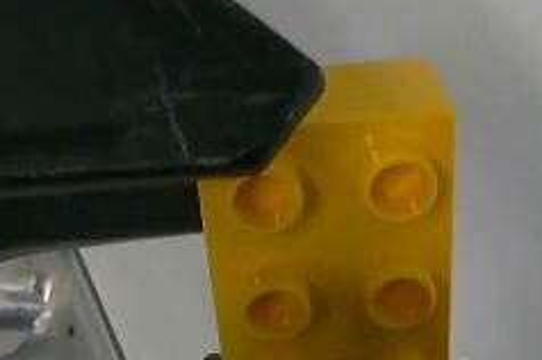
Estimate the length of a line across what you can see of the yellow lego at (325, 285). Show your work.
Actual span ≈ 3.0 cm
Edge pixels: (212, 285), (449, 285)
Span in the image = 449 - 212 = 237 px
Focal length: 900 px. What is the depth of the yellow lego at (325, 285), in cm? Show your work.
Distance = focal length * actual span / span in the image = 900 * 3.0 / 237 = 11.4 cm
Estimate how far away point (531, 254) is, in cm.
35.0
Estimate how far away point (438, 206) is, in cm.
10.7
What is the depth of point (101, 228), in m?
0.16
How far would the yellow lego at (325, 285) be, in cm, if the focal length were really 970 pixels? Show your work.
Distance = focal length * actual span / span in the image = 970 * 3.0 / 237 = 12.3 cm
